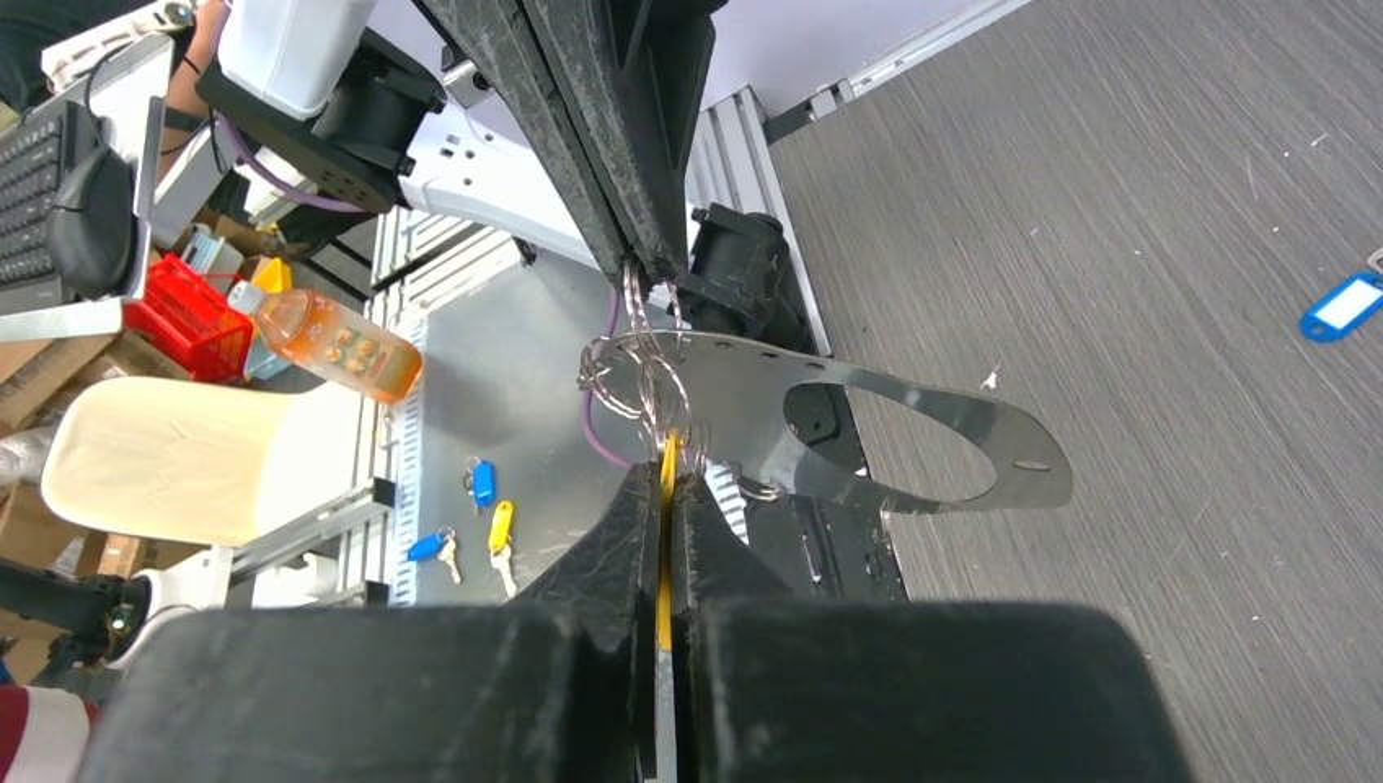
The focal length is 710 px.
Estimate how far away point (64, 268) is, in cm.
43.5
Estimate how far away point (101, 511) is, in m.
1.416
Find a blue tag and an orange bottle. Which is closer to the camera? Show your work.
Blue tag: pixel (1341, 310), depth ≈ 39.5 cm
Orange bottle: pixel (318, 335), depth ≈ 72.0 cm
Comparison: 39.5 < 72.0
Answer: blue tag
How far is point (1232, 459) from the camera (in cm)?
40.0
